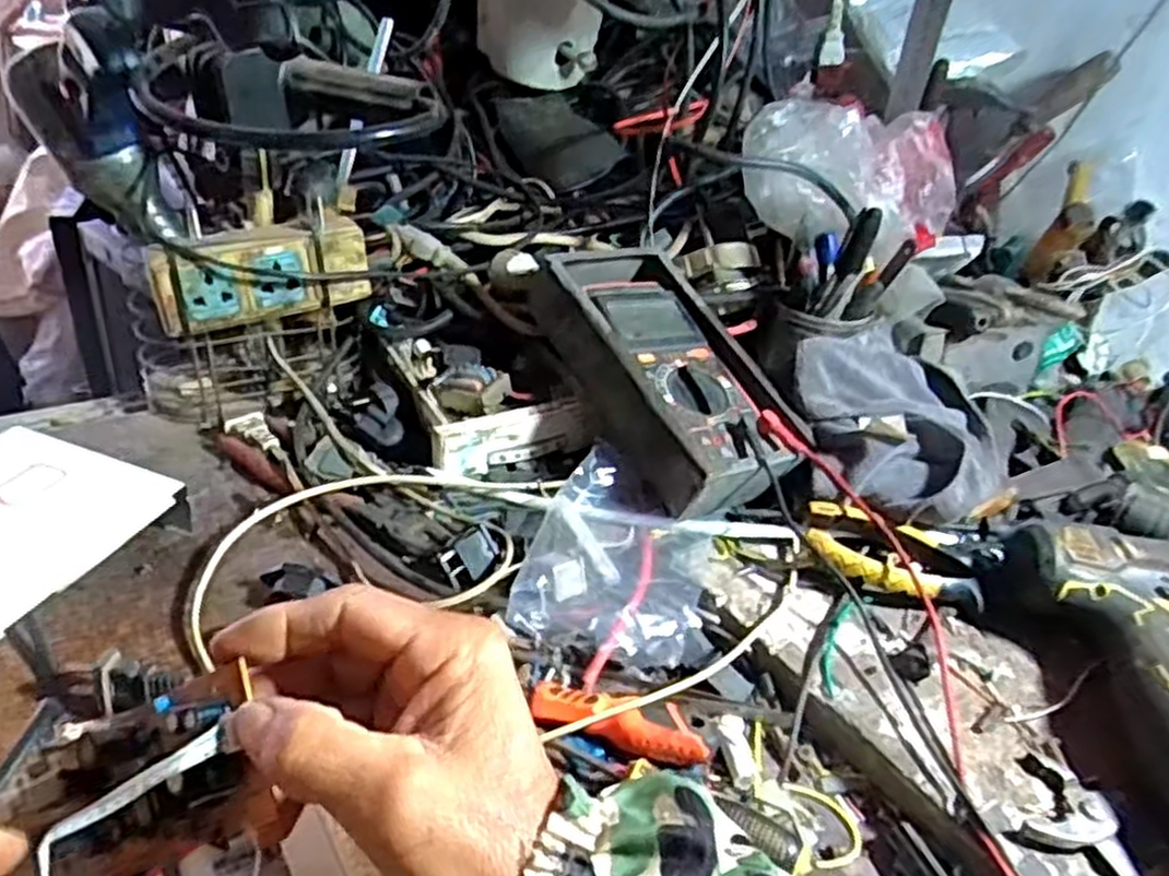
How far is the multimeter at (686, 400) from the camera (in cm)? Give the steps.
Endpoints: (556, 253), (757, 497)
Real size ~ 22.1 cm
Apparent size = sqrt((757 - 556)**2 + (497 - 253)**2) = 316 px
Focal length ~ 870 px
Distance = focal length * real size / apparent size = 870 * 22.1 / 316 = 60.8 cm
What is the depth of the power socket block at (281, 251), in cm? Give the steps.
Endpoints: (150, 295), (366, 251)
Real size ~ 14.6 cm
Apparent size = sqrt((366 - 150)**2 + (295 - 251)**2) = 220 px
Distance = focal length * real size / apparent size = 870 * 14.6 / 220 = 57.7 cm
